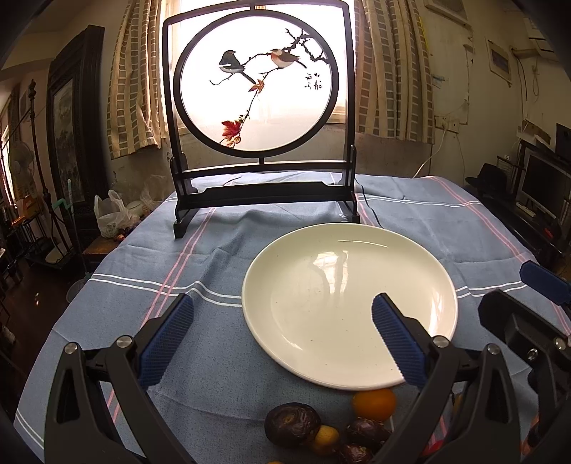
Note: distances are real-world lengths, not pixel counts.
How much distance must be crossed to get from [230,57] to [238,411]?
0.489 metres

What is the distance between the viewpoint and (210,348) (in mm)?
199

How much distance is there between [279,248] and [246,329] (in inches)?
4.86

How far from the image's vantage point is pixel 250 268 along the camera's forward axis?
261 millimetres

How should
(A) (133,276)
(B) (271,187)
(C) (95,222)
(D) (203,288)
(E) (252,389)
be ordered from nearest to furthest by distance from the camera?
(E) (252,389) → (D) (203,288) → (A) (133,276) → (B) (271,187) → (C) (95,222)

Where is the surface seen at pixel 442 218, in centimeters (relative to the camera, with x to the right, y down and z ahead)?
(37.1, -3.9, 40.8)

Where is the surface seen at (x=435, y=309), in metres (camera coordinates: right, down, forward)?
(0.180, 0.087, 0.201)

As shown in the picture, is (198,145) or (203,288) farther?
(198,145)

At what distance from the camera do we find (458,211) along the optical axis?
16.81 inches

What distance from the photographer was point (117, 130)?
0.752 metres

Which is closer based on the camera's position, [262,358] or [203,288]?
[262,358]

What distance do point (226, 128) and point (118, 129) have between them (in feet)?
2.824

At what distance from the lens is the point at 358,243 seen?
0.323 meters

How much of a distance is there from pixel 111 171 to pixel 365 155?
159.7 centimetres

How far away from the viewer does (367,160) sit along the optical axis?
1042mm

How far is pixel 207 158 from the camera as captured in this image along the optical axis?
108.9 centimetres

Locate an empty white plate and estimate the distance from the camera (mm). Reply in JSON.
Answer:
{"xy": [350, 303], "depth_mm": 240}

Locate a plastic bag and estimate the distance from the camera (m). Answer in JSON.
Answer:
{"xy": [111, 214], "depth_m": 0.882}

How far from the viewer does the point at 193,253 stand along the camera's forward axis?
341mm
